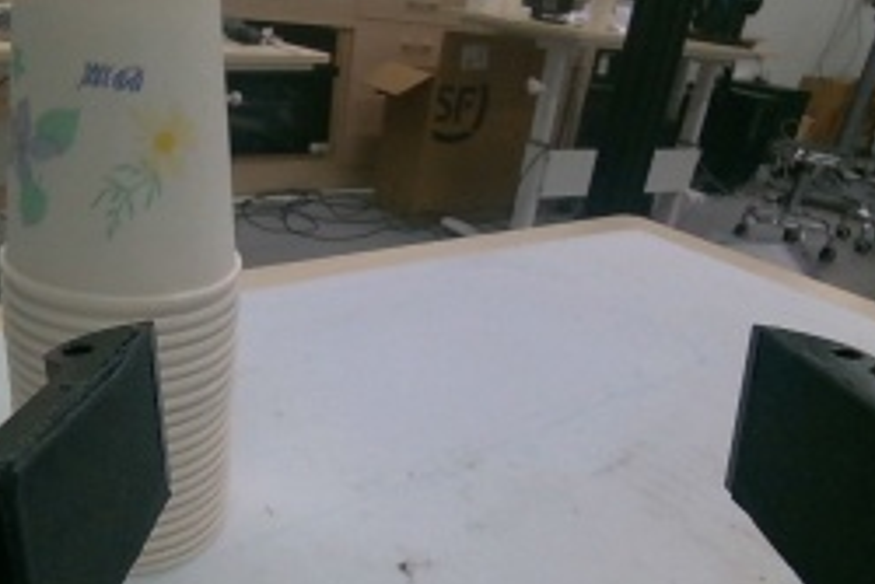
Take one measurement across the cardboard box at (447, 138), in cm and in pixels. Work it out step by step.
Physical span ≈ 63.4 cm
Opposite edges: (440, 219), (458, 34)
Apparent span = √((458 − 440)² + (219 − 34)²) = 186 px
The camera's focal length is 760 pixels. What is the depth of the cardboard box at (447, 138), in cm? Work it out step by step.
Depth = focal length × physical span ÷ apparent span = 760 × 63.4 ÷ 186 = 259.1 cm
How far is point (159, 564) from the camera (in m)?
0.258
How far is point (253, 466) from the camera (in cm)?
31.7
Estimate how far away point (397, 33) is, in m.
2.893
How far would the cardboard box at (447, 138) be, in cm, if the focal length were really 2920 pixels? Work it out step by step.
Depth = focal length × physical span ÷ apparent span = 2920 × 63.4 ÷ 186 = 995.3 cm
